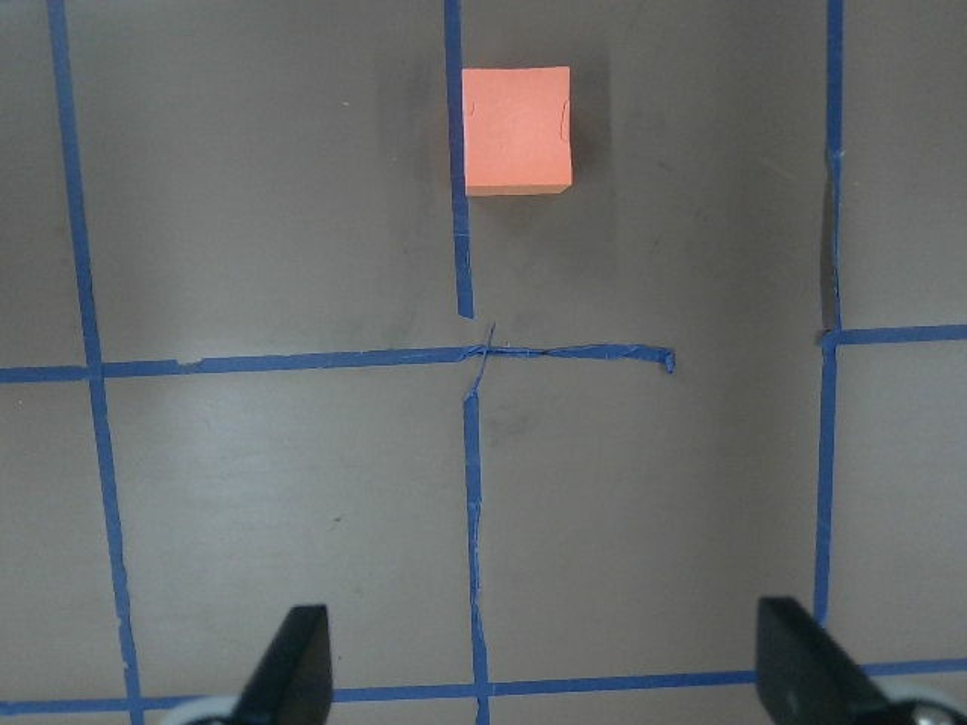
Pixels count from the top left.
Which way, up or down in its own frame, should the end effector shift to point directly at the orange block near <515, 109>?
Up.
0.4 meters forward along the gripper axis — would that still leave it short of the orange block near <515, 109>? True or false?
False.
